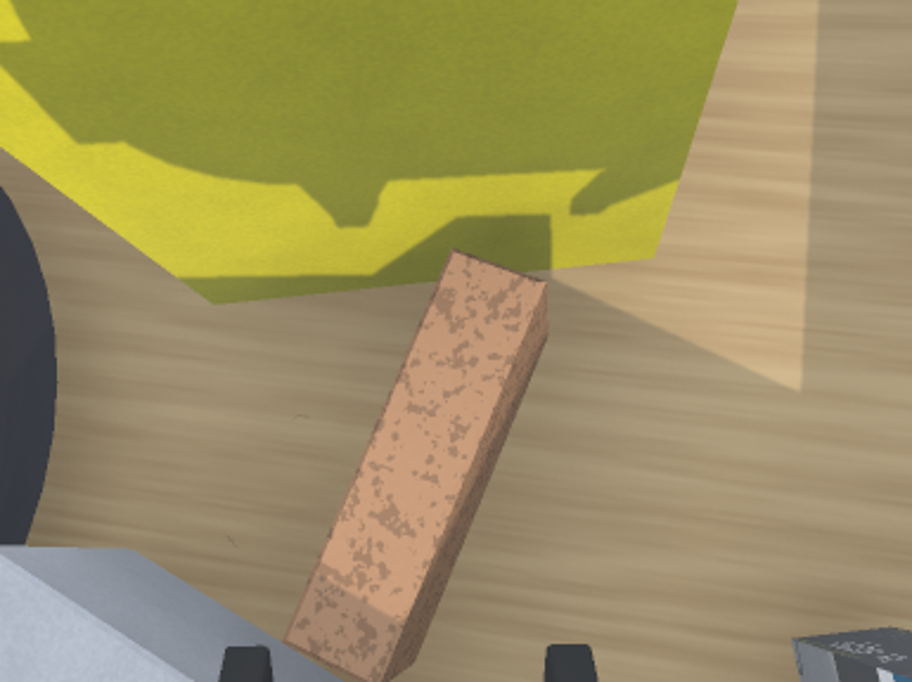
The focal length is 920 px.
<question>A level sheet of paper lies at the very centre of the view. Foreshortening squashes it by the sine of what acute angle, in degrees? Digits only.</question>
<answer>75</answer>
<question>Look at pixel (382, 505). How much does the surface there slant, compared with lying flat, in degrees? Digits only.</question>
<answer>0</answer>
